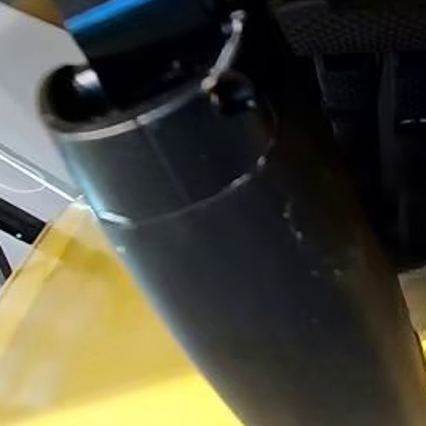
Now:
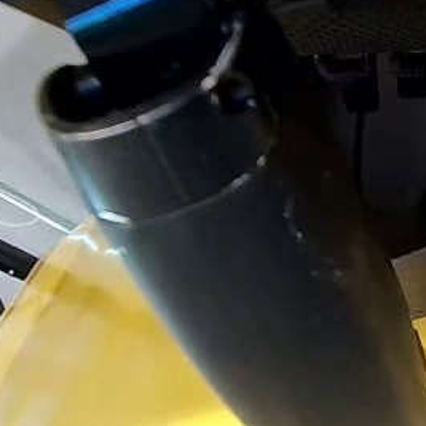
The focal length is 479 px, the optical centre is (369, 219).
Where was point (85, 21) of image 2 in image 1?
on the gripper
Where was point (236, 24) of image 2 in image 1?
on the gripper
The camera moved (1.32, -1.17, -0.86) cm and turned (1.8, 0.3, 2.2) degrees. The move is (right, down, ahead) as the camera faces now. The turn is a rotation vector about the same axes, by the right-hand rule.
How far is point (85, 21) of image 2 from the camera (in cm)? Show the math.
In image 1: it moves with the camera, so can't triangulate
Depth ≈ 5.2 cm
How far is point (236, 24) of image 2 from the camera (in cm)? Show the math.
In image 1: it moves with the camera, so can't triangulate
Depth ≈ 5.1 cm
